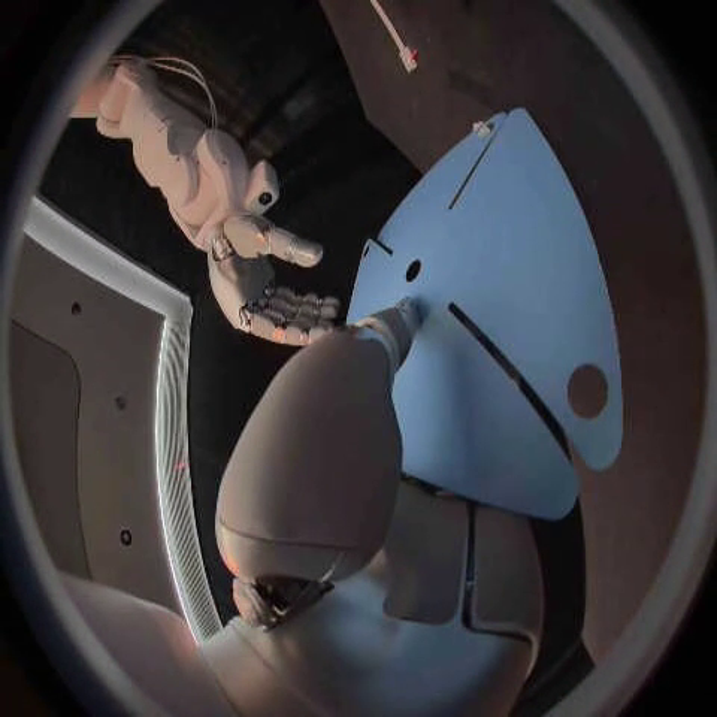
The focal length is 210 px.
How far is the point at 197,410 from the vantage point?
2.941ft

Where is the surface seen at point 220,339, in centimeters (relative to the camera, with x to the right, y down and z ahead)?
(-75.2, -8.0, 89.9)

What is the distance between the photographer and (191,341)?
3.408ft

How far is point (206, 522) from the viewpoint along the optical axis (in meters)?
0.765

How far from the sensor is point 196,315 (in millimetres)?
1070

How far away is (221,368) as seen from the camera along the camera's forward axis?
2.804 ft

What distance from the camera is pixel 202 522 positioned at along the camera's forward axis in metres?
0.784

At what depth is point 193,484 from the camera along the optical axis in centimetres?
84.8

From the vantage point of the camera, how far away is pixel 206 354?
3.061 ft

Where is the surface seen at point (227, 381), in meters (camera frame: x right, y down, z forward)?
(-0.640, 0.085, 0.821)

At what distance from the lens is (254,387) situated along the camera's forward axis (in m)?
0.746
